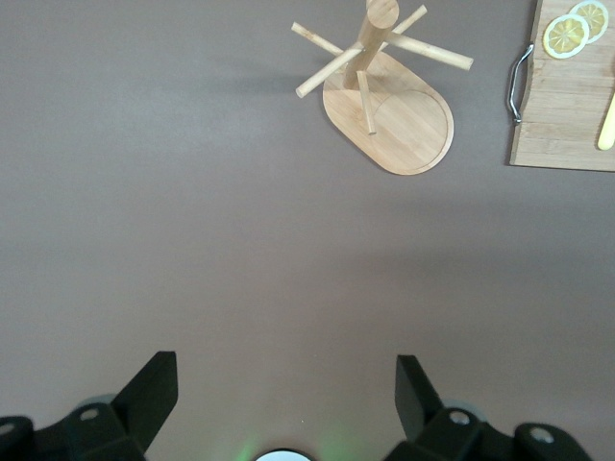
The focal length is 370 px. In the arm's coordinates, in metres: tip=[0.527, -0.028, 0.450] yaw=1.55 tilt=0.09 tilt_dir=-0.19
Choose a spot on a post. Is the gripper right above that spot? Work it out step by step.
Post: pixel (385, 14)
Spot straight below the gripper: (308, 224)
Error right in the picture ~ 0.070 m
Error up in the picture ~ 0.205 m
Picture right, in the arm's axes = (cos(yaw), sin(yaw)) = (cos(1.55), sin(1.55)) = (0.021, 1.000)
Picture up, in the arm's axes = (-sin(yaw), cos(yaw)) = (-1.000, 0.021)
Move = error right * picture right + error up * picture up = 0.070 * (0.021, 1.000) + 0.205 * (-1.000, 0.021) = (-0.204, 0.074) m
Goal = tip + move = (0.527, -0.028) + (-0.204, 0.074) = (0.323, 0.046) m
Distance to move = sqrt((-0.204)**2 + 0.074**2) = 0.217 m
Lined up (within 0.02 m)? 0.217 >= 0.02, so no
